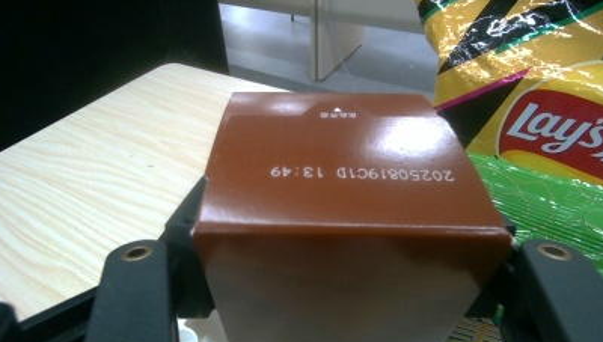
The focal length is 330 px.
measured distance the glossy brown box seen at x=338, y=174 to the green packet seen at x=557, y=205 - 9.4 cm.
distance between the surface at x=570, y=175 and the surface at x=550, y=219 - 1.9 cm.
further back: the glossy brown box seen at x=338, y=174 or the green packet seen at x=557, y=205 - The green packet.
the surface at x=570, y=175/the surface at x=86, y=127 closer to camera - The surface at x=570, y=175.
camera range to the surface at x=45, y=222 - 30.3 cm.
